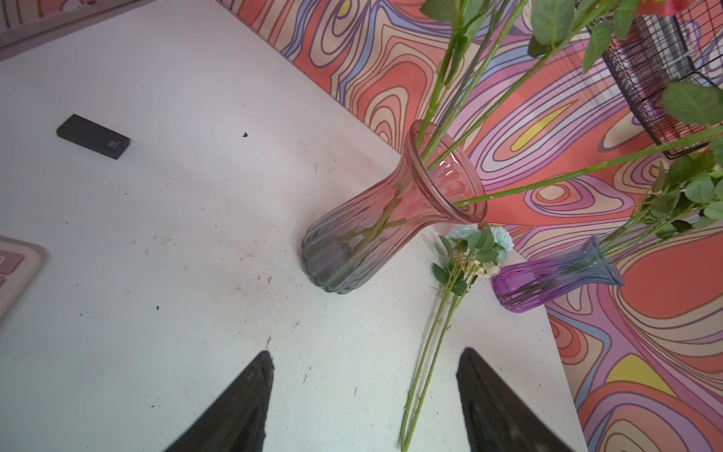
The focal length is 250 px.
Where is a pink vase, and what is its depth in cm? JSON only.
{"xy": [357, 236], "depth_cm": 26.9}
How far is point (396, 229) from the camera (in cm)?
24.6
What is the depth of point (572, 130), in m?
0.58
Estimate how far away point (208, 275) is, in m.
0.27
